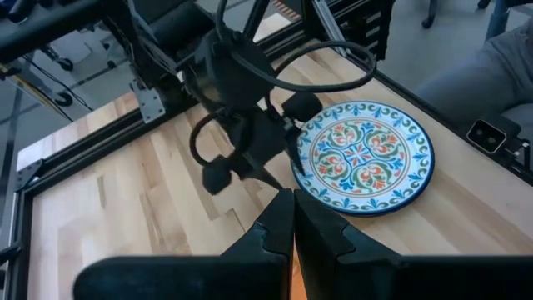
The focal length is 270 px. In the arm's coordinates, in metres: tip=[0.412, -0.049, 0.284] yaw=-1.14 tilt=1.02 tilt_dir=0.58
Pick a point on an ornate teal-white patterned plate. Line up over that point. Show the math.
Ornate teal-white patterned plate: at (362, 154)
Spot straight below the gripper: below the picture
Offset right in the picture ≈ 0.073 m
Offset up in the picture ≈ 0.203 m
Picture right, in the arm's axes = (cos(yaw), sin(yaw)) = (cos(-1.14), sin(-1.14)) = (0.418, -0.909)
Picture up, in the arm's axes = (-sin(yaw), cos(yaw)) = (0.909, 0.418)
Move = offset right · picture right + offset up · picture up = 0.073 · (0.418, -0.909) + 0.203 · (0.909, 0.418) = (0.215, 0.018) m
Goal = tip + move = (0.412, -0.049) + (0.215, 0.018) = (0.627, -0.031) m
Distance to move = √(0.215² + 0.018²) = 0.216 m
Lined up already (within 0.02 m)? 0.216 ≥ 0.02, so no
